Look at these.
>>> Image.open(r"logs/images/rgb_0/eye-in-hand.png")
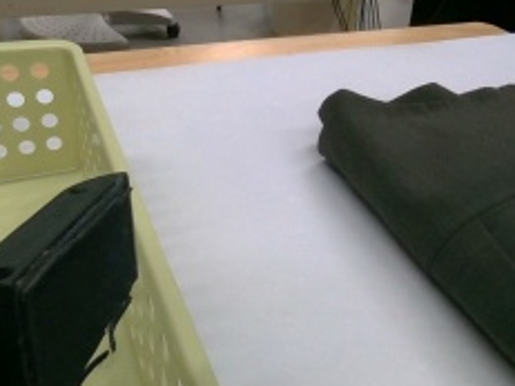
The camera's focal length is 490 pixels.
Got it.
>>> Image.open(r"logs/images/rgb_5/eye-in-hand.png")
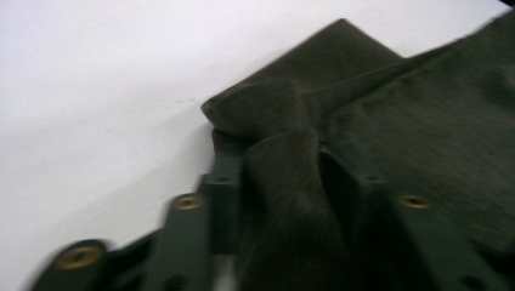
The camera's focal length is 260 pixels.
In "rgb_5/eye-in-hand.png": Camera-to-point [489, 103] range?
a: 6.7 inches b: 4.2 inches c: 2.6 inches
a: 6.7 inches
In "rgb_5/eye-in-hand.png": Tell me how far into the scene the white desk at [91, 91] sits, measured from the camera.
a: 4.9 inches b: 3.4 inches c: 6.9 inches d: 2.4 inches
a: 4.9 inches
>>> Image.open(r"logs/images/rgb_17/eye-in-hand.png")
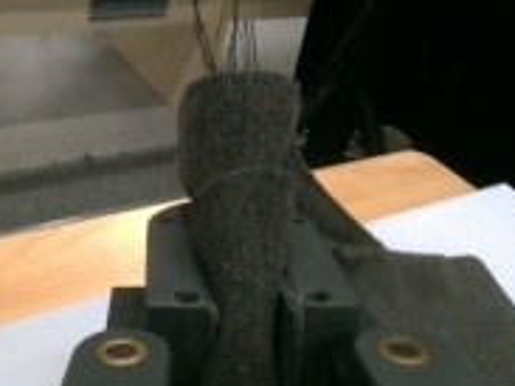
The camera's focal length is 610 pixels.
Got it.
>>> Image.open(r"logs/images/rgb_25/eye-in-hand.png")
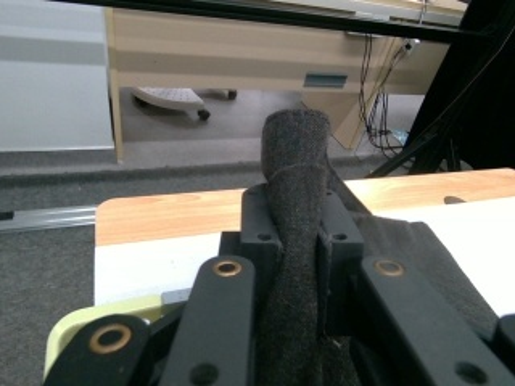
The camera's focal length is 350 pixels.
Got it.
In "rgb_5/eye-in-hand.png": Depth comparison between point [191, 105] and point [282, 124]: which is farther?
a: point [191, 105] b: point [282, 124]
a: point [191, 105]
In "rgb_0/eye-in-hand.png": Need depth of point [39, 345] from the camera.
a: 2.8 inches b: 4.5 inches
a: 2.8 inches
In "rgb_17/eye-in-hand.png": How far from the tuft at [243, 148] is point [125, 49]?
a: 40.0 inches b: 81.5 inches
b: 81.5 inches
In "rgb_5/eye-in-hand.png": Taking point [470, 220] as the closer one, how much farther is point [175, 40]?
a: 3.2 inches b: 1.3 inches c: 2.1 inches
c: 2.1 inches
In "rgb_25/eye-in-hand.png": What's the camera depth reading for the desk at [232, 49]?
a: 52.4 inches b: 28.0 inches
a: 52.4 inches
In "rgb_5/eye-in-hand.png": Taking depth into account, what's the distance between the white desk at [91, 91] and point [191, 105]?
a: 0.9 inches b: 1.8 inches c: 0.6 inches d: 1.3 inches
b: 1.8 inches
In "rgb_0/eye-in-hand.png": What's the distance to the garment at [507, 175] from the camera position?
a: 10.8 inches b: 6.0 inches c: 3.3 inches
a: 10.8 inches
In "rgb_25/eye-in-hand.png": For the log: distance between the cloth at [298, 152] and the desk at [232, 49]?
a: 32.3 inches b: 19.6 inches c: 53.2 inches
c: 53.2 inches
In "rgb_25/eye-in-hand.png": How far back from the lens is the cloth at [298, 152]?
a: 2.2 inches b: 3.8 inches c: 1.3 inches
b: 3.8 inches
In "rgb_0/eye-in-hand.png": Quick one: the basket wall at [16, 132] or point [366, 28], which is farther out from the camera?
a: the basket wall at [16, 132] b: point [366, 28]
b: point [366, 28]
